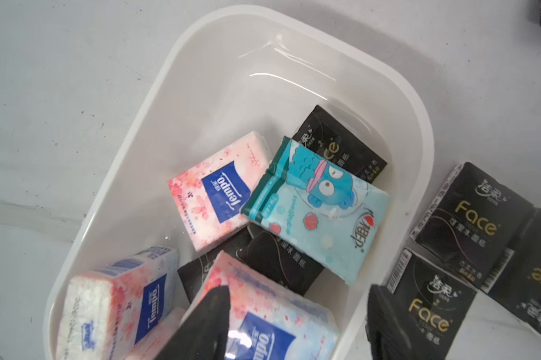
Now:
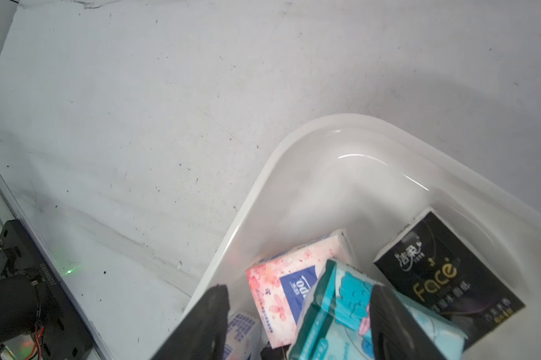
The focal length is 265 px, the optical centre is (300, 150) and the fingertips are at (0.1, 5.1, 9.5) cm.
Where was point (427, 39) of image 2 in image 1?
out of view
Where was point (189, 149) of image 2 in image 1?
[93, 95]
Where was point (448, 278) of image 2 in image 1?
[333, 154]
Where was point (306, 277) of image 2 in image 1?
[227, 173]
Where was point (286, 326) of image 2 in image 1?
[209, 223]
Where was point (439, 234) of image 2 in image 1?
[324, 119]
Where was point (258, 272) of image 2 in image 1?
[180, 179]
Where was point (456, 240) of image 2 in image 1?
[336, 123]
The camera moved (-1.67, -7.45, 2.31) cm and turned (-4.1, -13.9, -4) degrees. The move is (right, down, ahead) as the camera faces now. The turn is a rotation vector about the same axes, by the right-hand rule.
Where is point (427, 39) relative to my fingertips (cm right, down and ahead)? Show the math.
In image 1: out of view, so can't triangulate
Depth by eye ≈ 17.6 cm
Right of the camera ≈ 8.5 cm
Down from the camera ≈ -6.9 cm
From the fingertips = (right, down, depth) - fingertips = (8.5, -6.9, 17.6) - (0.1, 5.1, 9.5) = (8.4, -12.0, 8.1) cm
Between the fingers? no
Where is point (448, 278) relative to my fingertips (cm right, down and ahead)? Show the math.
In image 1: (333, 154)
Lens distortion: small
Without the rotation = (333, 154) rotated by (4.1, 13.9, 4) degrees = (402, 139)
Disparity in y = 139 - 278 = -139 px
Pixels from centre = 139 - 150 = -11 px
Depth = (focal length · move down - pixels from centre · move ahead) / disparity = (265 · (-7.45) - (-11) · 2.31) / (-139) = (-1974.25 - (-25.41)) / (-139) = -1948.84 / (-139) = 14.0 cm
Right of the camera ≈ 7.8 cm
Down from the camera ≈ 6.3 cm
From the fingertips = (right, down, depth) - fingertips = (7.8, 6.3, 14.0) - (0.1, 5.1, 9.5) = (7.7, 1.2, 4.5) cm
Between the fingers? no
